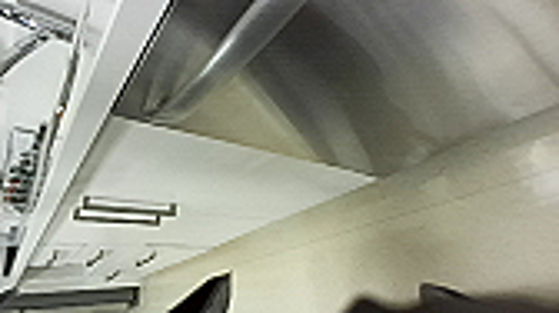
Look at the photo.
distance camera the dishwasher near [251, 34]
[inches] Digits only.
9.7
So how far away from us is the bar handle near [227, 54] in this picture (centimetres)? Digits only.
26.4
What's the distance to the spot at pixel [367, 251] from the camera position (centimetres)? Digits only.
96.2
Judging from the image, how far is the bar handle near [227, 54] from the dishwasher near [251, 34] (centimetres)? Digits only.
3.0
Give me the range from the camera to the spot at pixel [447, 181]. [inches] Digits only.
32.4
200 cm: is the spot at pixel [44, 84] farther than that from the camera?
no
